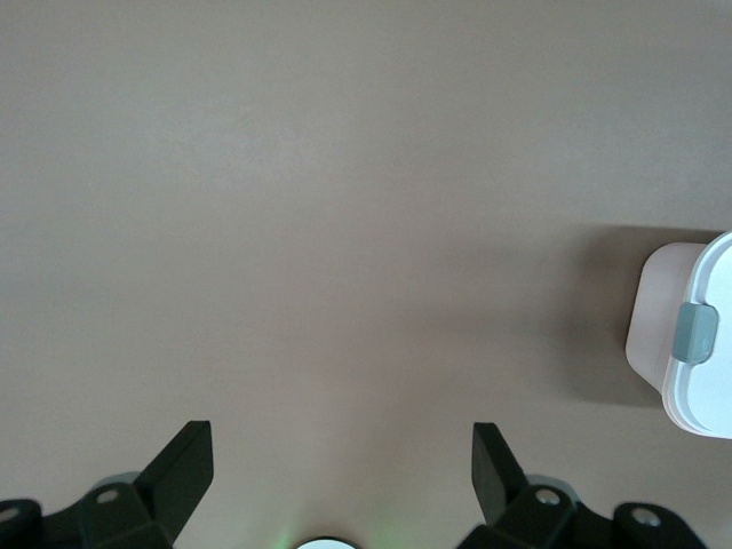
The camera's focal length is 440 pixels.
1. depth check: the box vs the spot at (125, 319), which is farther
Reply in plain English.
That would be the spot at (125, 319).
